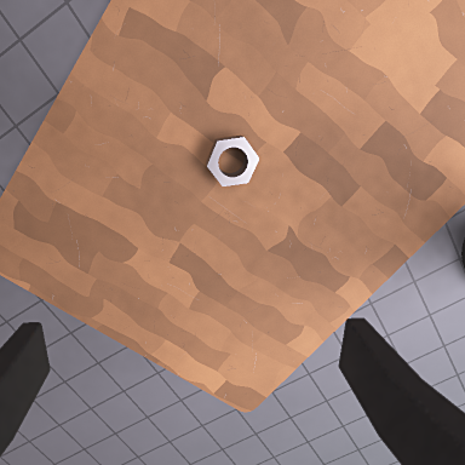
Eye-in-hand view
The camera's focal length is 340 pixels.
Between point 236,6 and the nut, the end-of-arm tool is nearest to the nut.
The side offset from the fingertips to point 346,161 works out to 11.6cm right.
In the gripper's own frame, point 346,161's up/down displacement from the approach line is 3.8cm up.
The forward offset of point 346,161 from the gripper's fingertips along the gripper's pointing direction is 16.4cm.
